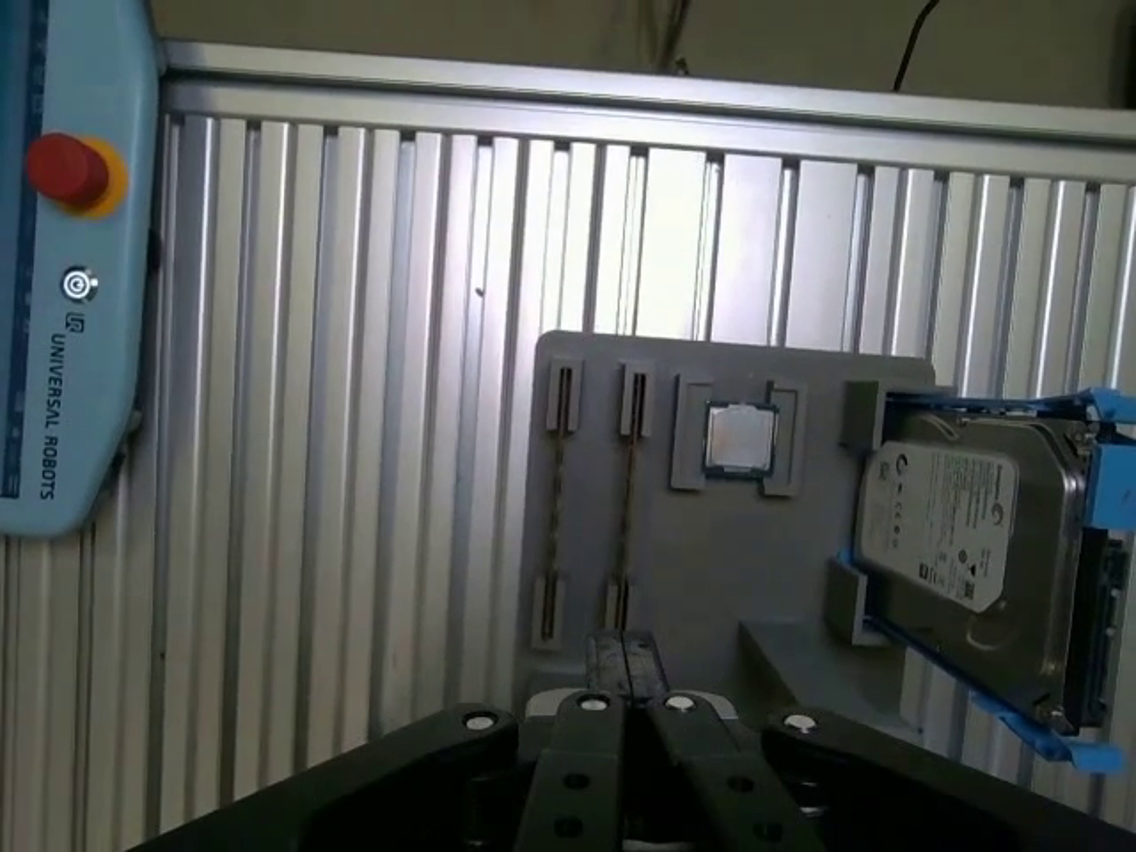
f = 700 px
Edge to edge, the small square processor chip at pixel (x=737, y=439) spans 0.034 metres.
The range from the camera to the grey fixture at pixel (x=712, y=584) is 0.366 metres.
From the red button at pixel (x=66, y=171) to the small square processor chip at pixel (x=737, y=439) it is 0.329 metres.
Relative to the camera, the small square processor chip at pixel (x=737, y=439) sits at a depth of 0.350 metres.
